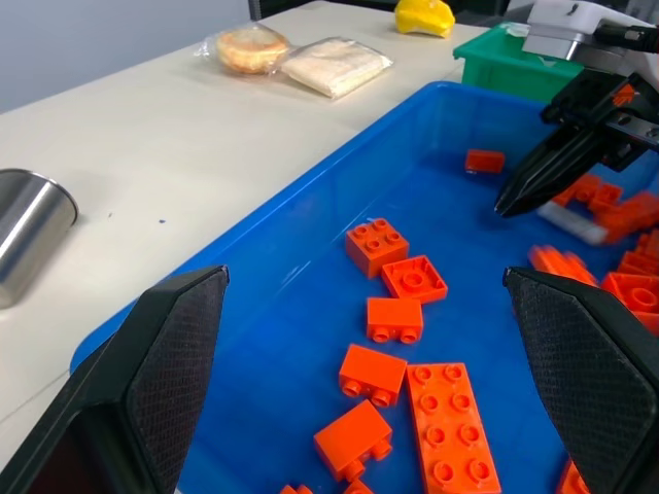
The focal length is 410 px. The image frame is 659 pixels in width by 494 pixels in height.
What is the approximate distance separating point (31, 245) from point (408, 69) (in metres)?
0.48

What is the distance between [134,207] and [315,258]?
6.68 inches

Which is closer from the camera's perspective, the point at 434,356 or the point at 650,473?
the point at 650,473

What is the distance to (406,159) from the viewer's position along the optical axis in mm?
342

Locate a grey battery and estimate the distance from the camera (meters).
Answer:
[569,221], 0.284 meters

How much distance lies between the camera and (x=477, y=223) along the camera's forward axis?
29.6 centimetres

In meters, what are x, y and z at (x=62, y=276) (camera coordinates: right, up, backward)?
(-0.186, -0.019, -0.281)

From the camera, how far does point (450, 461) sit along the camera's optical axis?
0.17m

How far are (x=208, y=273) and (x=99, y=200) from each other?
0.31 m

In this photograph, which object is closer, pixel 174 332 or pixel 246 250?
pixel 174 332

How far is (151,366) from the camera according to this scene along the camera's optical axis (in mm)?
62

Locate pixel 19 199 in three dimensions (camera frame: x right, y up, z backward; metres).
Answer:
(-0.206, 0.034, -0.267)

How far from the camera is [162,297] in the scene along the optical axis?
0.244 feet

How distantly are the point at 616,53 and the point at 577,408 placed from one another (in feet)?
0.72

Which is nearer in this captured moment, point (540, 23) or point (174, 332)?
point (174, 332)

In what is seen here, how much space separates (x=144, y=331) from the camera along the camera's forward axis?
0.216 ft

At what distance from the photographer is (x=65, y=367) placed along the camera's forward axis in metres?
0.23

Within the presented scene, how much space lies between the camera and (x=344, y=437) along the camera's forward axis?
0.18 meters
